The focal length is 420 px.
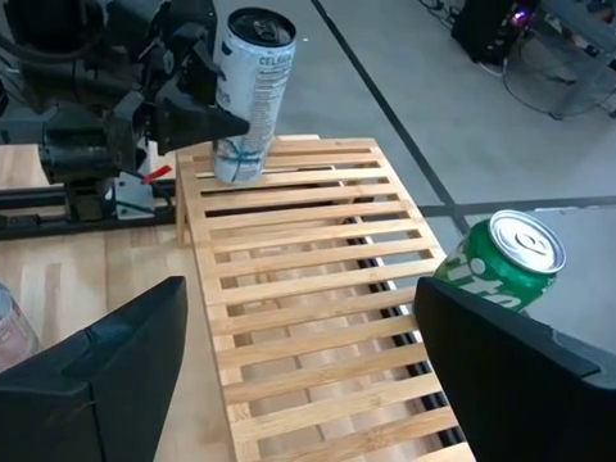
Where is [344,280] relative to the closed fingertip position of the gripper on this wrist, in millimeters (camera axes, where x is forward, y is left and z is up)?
(284, -32, -28)

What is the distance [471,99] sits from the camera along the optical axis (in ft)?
9.54

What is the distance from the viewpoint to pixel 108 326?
7.4cm

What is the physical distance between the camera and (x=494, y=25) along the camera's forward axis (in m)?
3.12

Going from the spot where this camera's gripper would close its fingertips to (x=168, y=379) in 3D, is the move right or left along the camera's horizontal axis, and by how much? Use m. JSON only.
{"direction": "left", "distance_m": 0.032}

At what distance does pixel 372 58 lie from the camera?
3.00 metres

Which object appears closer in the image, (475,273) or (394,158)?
(475,273)

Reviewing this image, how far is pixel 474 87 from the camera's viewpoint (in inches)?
119.20

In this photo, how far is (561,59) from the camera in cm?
320.4

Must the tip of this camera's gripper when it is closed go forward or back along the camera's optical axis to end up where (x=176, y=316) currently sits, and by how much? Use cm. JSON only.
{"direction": "back", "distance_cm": 1.8}

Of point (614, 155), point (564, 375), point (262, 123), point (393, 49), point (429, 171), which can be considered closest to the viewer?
point (564, 375)

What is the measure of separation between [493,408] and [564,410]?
0.02 m

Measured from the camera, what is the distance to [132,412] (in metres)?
0.07

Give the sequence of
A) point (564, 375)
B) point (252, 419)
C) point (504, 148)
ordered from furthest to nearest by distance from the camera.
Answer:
point (504, 148) > point (252, 419) > point (564, 375)

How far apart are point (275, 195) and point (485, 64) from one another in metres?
3.44

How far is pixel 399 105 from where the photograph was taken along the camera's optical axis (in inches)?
104.14

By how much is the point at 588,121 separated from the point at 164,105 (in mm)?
3527

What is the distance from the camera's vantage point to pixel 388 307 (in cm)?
38.8

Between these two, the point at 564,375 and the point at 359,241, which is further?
the point at 359,241

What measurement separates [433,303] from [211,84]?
35.0 centimetres

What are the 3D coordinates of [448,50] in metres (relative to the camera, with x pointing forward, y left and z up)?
(3.340, -1.093, 1.413)

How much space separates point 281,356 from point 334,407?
0.06m

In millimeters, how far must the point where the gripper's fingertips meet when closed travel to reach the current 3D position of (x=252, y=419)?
225

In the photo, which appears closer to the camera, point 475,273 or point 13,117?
point 475,273

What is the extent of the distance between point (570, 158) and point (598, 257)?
82.3 cm

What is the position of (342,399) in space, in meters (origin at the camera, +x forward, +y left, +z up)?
(0.321, -0.025, -0.128)

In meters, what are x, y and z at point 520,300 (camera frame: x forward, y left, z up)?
(0.299, -0.145, -0.048)
